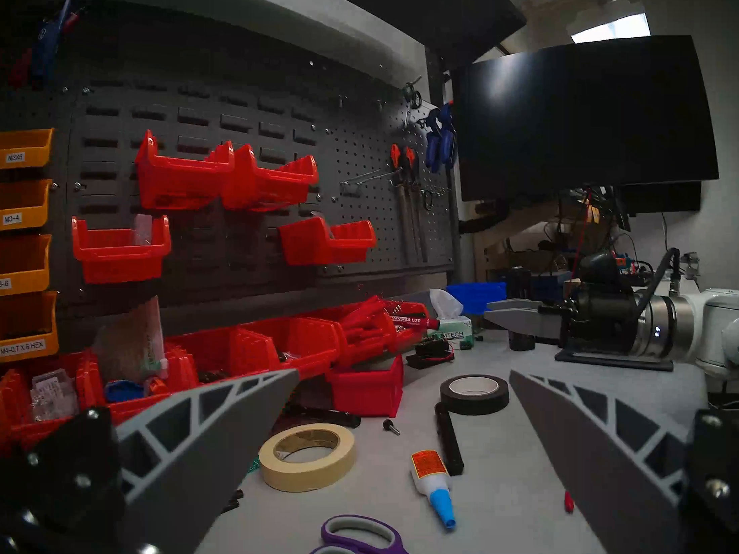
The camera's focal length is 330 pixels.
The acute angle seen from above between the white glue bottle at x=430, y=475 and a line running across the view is 85°.
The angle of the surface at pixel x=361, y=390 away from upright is 8°.
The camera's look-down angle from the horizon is 2°.
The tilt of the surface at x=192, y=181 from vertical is 54°.
